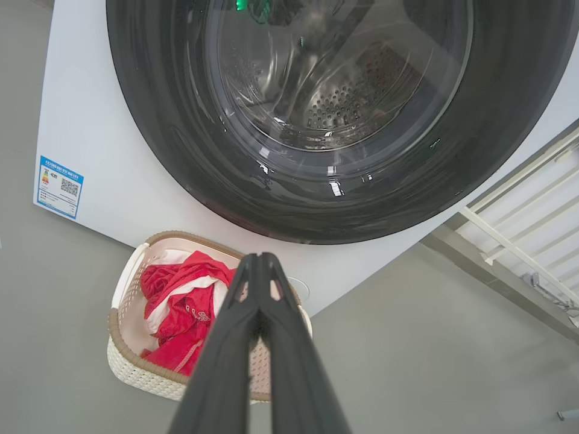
### From the camera, how far is the spot at (x=321, y=160)? Round it.
45 centimetres

### Please report the distance between the lens and the spot at (x=402, y=360). Round it.
82 centimetres

### How much distance separates the camera from the spot at (x=327, y=225)? Round it.
45 centimetres

### depth check: the spot at (x=344, y=343) beyond the spot at (x=234, y=44)?
yes

### Work out which of the spot at (x=248, y=55) and the spot at (x=213, y=280) is closer to the camera.
the spot at (x=248, y=55)

